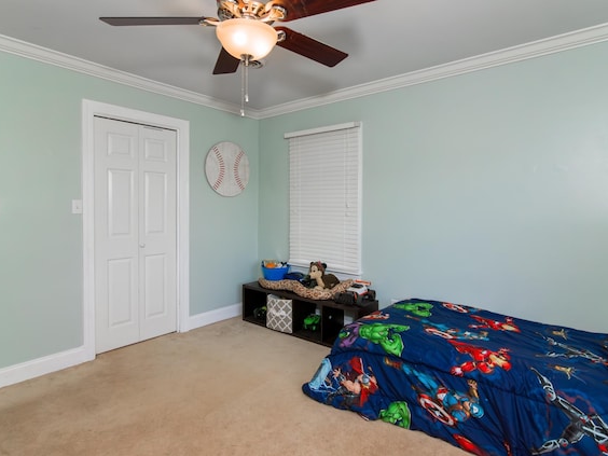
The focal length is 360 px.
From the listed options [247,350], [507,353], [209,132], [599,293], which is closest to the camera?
[507,353]

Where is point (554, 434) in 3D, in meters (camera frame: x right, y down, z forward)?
(1.18, 0.98, 1.70)

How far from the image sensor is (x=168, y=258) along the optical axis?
362cm

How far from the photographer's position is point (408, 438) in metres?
2.03

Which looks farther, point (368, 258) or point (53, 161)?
point (368, 258)

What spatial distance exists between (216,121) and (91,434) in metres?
3.04

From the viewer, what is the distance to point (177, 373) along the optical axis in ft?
9.17

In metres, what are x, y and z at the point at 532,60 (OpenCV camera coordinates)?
(1.67, -1.22, 2.65)

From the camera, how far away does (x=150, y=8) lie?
2.12m

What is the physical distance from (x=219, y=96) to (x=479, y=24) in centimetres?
250

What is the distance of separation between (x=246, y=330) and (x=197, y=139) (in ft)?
6.80

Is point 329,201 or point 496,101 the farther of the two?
point 329,201

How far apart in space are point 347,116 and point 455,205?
54.3 inches

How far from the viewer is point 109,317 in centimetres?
320

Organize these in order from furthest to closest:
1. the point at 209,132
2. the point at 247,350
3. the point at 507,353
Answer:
1. the point at 209,132
2. the point at 247,350
3. the point at 507,353

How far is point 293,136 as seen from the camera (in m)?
4.00

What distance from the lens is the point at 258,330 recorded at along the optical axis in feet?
12.4

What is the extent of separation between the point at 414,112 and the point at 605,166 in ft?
4.71

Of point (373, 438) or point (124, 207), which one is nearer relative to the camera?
point (373, 438)

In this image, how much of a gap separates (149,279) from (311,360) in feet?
5.73

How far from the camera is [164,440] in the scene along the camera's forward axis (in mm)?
1985

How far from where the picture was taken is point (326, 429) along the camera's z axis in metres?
2.09

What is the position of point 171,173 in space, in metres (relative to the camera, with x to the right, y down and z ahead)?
(-1.33, -0.55, 3.59)
